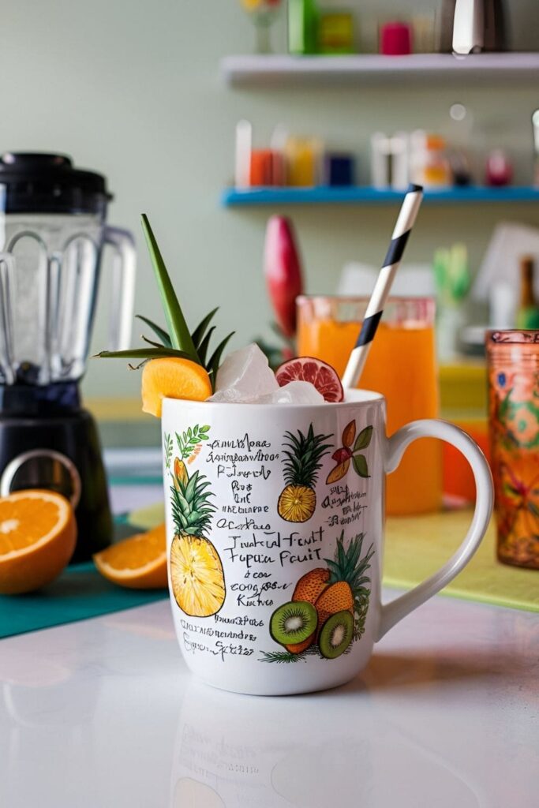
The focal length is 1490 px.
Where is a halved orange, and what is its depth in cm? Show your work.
Pixel: (136, 561)
Endpoints: (99, 571), (166, 551)
Size in pixels = sqrt((166 - 99)^2 + (571 - 551)^2) = 70 px
Real size ≈ 3.2 cm
Distance from the camera = focal length * real size / size in pixels = 1490 * 3.2 / 70 = 68.1 cm
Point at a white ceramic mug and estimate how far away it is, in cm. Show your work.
Pixel: (289, 538)
Endpoints: (233, 688), (354, 390)
Size in pixels = sqrt((354 - 233)^2 + (688 - 390)^2) = 322 px
Real size ≈ 11.8 cm
Distance from the camera = focal length * real size / size in pixels = 1490 * 11.8 / 322 = 54.6 cm
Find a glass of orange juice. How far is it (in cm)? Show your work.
Pixel: (390, 378)
Endpoints: (350, 297), (439, 506)
Size in pixels = sqrt((439 - 350)^2 + (506 - 297)^2) = 227 px
Real size ≈ 12.8 cm
Distance from the camera = focal length * real size / size in pixels = 1490 * 12.8 / 227 = 84.0 cm
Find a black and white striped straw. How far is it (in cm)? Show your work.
Pixel: (383, 286)
Endpoints: (347, 388), (418, 186)
Size in pixels = sqrt((418 - 347)^2 + (388 - 186)^2) = 214 px
Real size ≈ 9.0 cm
Distance from the camera = focal length * real size / size in pixels = 1490 * 9.0 / 214 = 62.7 cm
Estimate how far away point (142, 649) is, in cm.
59.7
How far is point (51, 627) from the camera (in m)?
0.629
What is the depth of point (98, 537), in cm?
75.4
